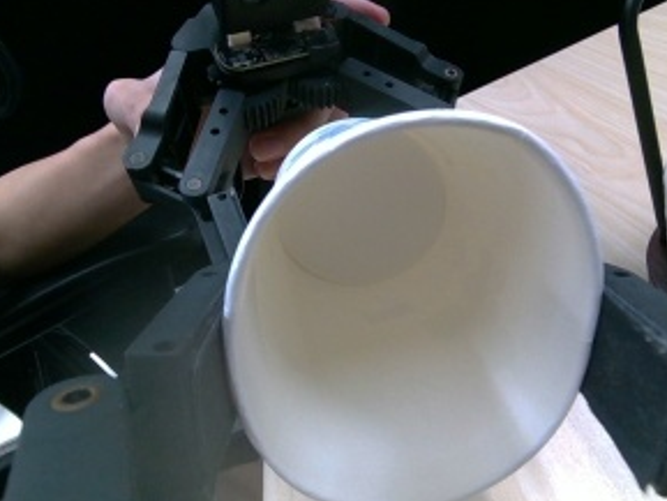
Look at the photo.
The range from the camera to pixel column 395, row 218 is 131 millimeters.
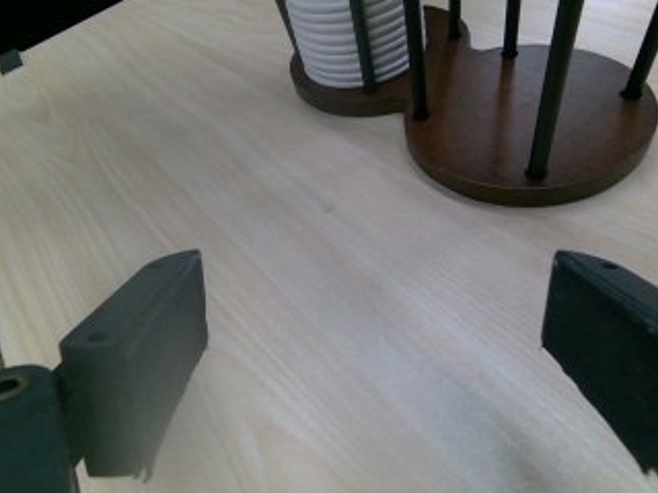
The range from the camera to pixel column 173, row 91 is 313 millimeters.
